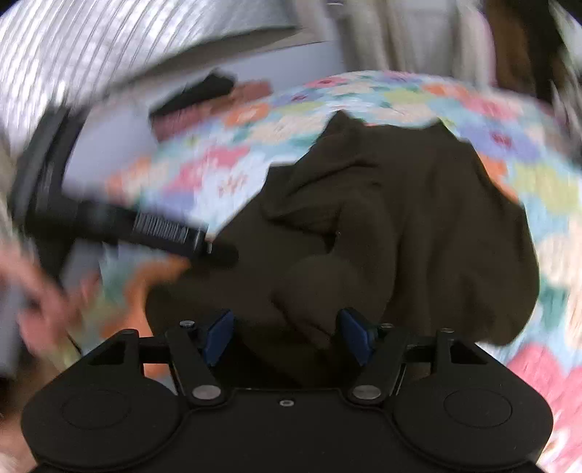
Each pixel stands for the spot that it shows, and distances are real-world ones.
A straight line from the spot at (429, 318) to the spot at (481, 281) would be 57 millimetres long.
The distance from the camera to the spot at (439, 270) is 184 millimetres.
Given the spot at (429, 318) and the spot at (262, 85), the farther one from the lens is the spot at (262, 85).
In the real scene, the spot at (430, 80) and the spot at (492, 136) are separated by 497 millimetres, point to point.
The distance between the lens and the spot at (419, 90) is 564 millimetres.
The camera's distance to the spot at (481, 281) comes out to 165 millimetres.
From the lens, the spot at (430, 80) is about 642 millimetres away.
